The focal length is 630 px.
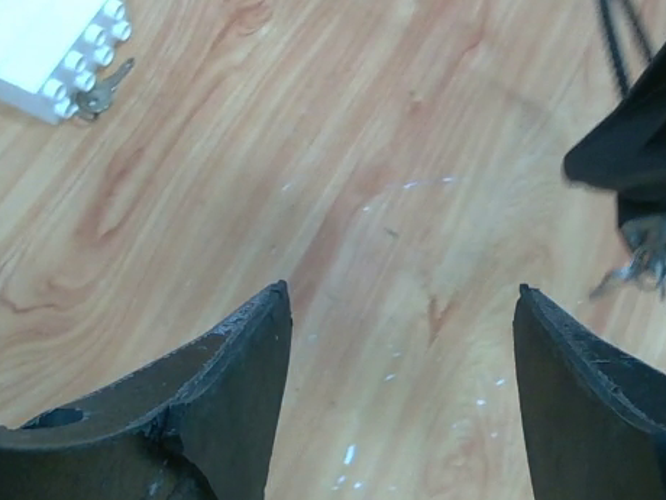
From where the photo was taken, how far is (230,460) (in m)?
0.10

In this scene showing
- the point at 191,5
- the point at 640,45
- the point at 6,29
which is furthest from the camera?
the point at 640,45

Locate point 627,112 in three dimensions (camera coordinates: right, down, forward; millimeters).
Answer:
(95, -44, 190)

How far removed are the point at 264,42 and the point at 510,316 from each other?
190 millimetres

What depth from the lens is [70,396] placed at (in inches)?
10.96

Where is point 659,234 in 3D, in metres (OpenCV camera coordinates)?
(0.101, -0.005, 0.182)

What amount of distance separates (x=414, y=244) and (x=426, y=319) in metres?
0.04

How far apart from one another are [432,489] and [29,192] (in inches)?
8.87

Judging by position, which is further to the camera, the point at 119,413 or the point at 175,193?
the point at 175,193

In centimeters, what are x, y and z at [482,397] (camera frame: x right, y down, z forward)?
(7.2, 7.0, 29.5)

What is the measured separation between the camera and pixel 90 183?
0.30 metres

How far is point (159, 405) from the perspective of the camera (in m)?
0.08

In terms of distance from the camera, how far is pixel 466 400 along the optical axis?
0.964 feet

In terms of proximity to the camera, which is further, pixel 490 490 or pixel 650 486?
pixel 490 490

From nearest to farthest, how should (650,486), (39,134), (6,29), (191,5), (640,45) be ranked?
(650,486) < (6,29) < (39,134) < (191,5) < (640,45)

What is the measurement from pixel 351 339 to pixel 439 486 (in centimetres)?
7.7

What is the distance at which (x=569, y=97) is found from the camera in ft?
1.13

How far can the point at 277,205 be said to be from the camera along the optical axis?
30.9 cm

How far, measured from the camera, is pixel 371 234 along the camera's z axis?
310mm

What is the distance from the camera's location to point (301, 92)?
326 millimetres

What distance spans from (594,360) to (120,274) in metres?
0.24

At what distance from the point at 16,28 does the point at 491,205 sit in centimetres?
23.4

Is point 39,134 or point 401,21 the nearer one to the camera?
point 39,134
